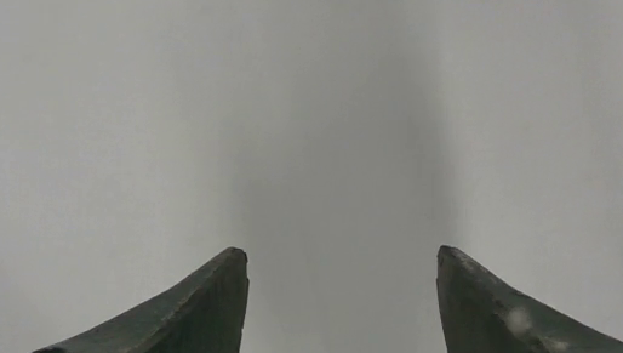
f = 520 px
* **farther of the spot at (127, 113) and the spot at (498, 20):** spot at (127, 113)
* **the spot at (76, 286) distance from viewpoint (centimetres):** 32.6
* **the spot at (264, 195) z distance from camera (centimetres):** 28.4
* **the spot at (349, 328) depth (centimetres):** 26.5
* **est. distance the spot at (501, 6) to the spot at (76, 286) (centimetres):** 28.8
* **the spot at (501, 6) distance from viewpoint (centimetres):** 24.4
